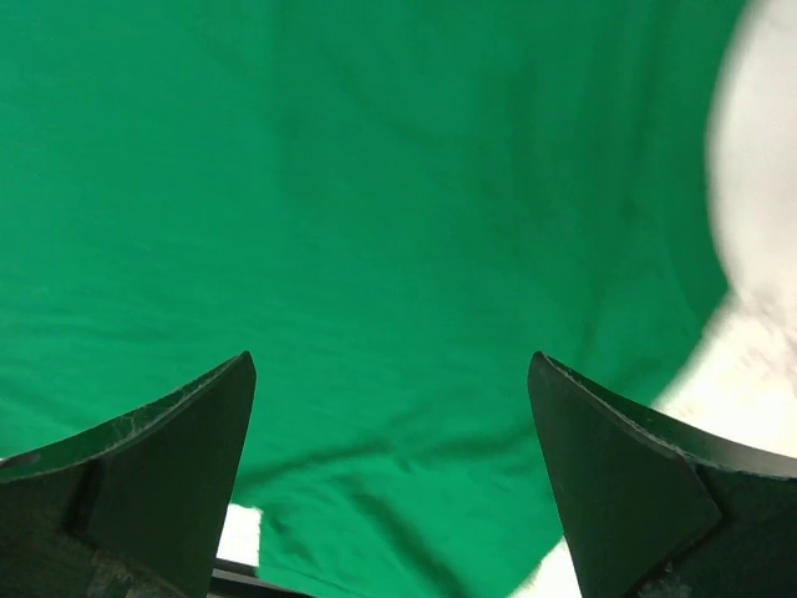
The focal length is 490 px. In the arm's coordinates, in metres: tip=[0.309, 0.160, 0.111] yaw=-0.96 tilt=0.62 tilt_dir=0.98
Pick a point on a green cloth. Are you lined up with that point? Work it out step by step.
Green cloth: at (391, 198)
Where the gripper would land, going straight down: (442, 286)
Gap right in the picture ≈ -0.025 m
Gap up in the picture ≈ 0.042 m
Picture right, in the arm's axes = (cos(yaw), sin(yaw)) = (cos(-0.96), sin(-0.96)) = (0.574, -0.819)
Picture up, in the arm's axes = (-sin(yaw), cos(yaw)) = (0.819, 0.574)
Move = gap right × picture right + gap up × picture up = -0.025 × (0.574, -0.819) + 0.042 × (0.819, 0.574) = (0.020, 0.045) m
New position = tip + move = (0.309, 0.160) + (0.020, 0.045) = (0.329, 0.205) m
Length of the move = √(0.020² + 0.045²) = 0.049 m
Lined up (within 0.02 m)? 0.049 ≥ 0.02, so no
